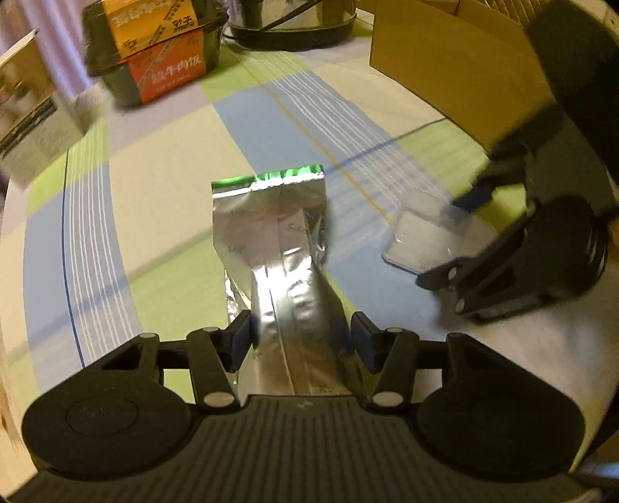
Can you tell me whether the surface at (80, 157) or the surface at (378, 231) is closer to the camera?
Pretty sure it's the surface at (378, 231).
Can you tell me whether the surface at (129, 152) or the surface at (511, 163) is closer to the camera?
Pretty sure it's the surface at (511, 163).
Can you tell me whether the surface at (539, 317) or the surface at (221, 120) is closer to the camera?
Pretty sure it's the surface at (539, 317).
Could you work out the distance between the surface at (511, 163) and the surface at (80, 157)?
I'd say 45.8 centimeters.
